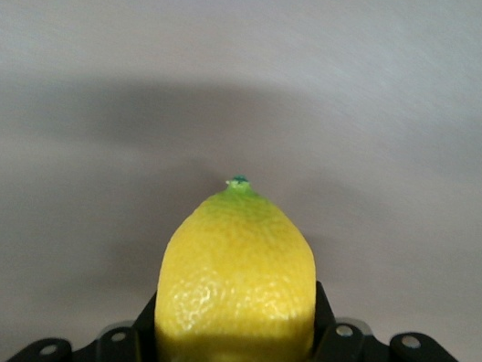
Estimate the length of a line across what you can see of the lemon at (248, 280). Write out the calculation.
Actual span ~ 5.2 cm
Endpoints: (159, 280), (315, 280)
Apparent span = 315 - 159 = 156 px
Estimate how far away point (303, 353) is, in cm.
10.9
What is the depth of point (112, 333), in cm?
11.3
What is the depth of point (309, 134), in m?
0.187
